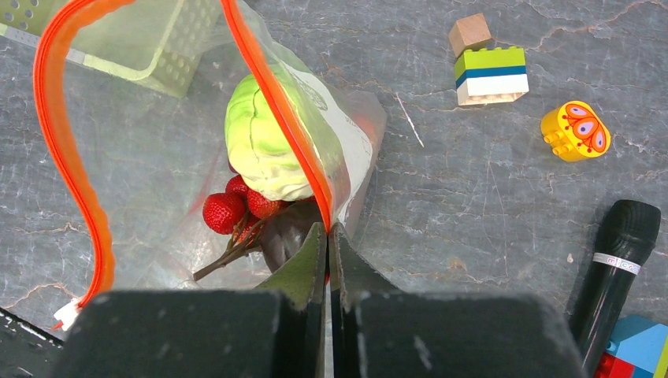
[request] what is distance of the green cabbage located at (264, 150) to the camera
(Unit: inches)
[reply] 8.6 inches
[request] Estimate how far from the lens the green-and-white block located at (490, 75) is. (Unit: inches)
[reply] 14.0 inches
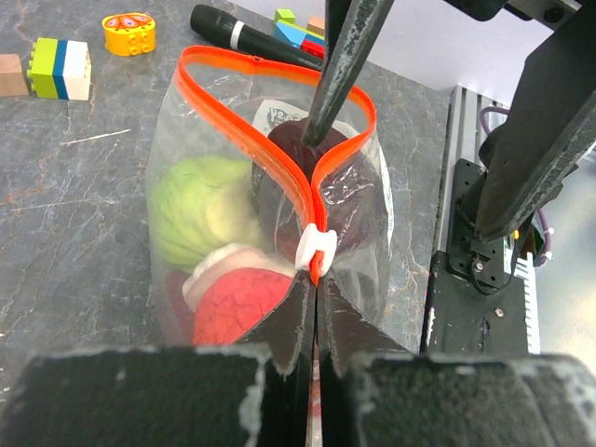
[request] what is distance of the point at (409, 111) to the camera
(Unit: inches)
[reply] 24.1 inches
[request] Estimate how far from the lens the point at (556, 256) is. (Unit: inches)
[reply] 19.8 inches
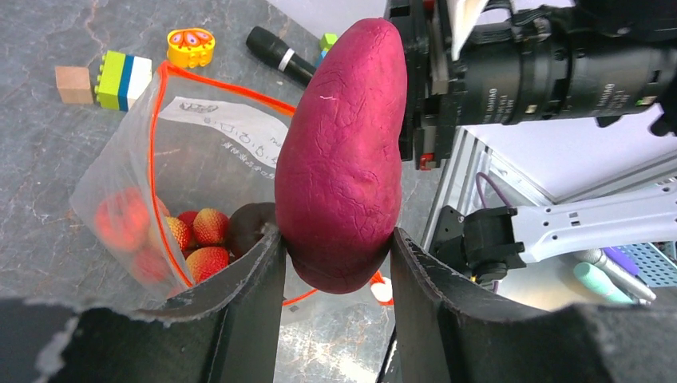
[request] what is distance of the magenta-purple sweet potato located at (344, 151) to the camera
(Unit: inches)
[reply] 4.5 inches
[request] Estimate how far from the lens the point at (421, 110) is. (Unit: inches)
[reply] 7.7 inches
